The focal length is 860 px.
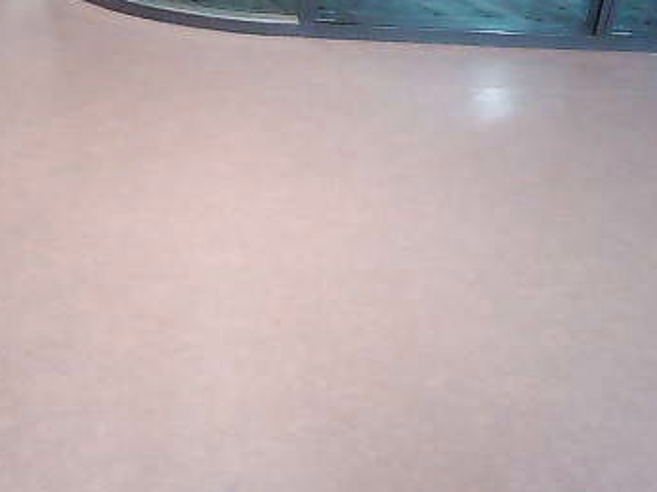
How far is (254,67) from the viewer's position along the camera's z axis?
2.363 m

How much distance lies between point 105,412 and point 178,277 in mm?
336

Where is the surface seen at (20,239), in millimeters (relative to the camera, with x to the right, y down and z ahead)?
(-570, -13, 1618)

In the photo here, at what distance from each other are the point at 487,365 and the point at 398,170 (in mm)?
639

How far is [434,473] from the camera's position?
48.41 inches

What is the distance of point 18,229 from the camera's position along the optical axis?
1.646m

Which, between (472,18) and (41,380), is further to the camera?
(472,18)

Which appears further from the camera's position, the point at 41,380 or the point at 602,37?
the point at 602,37

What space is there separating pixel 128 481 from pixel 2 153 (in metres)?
0.961

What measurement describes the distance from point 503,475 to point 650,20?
1894 mm

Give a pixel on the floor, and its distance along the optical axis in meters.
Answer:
(384, 323), 1.498 meters

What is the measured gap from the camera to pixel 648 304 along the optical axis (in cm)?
160.2

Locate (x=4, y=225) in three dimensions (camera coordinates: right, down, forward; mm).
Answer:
(-610, -39, 1649)

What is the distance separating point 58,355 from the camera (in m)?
1.373

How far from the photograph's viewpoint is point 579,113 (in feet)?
7.492

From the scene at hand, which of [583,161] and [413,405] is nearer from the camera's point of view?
[413,405]

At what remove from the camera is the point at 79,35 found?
2439mm

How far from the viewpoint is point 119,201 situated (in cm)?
175.3
